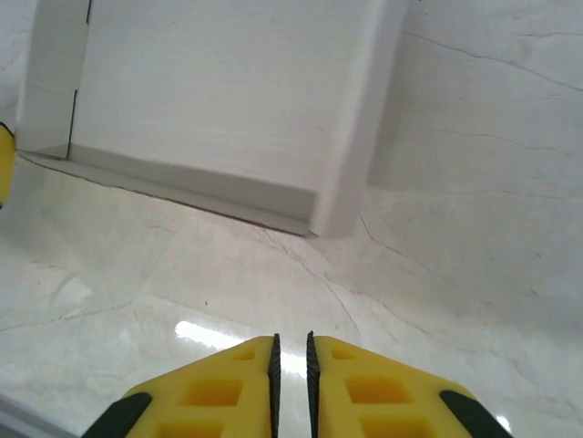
| greater camera distance (pixel (285, 332), pixel (483, 203)) | Pixel (285, 332) |
| pixel (369, 186) camera distance | 16.5 cm |
| depth order pixel (70, 106) vs pixel (404, 325) - farther | Pixel (70, 106) |
| point-to-point distance pixel (70, 106)–pixel (483, 203) | 23.9 cm |
